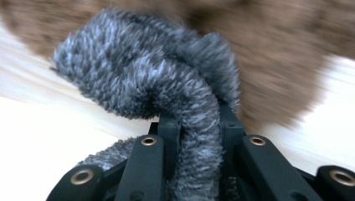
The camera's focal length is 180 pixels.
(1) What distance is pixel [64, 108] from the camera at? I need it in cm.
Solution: roughly 16.9 centimetres
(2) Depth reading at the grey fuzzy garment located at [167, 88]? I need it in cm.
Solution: roughly 7.5 centimetres
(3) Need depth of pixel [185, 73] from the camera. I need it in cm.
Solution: roughly 7.6 centimetres
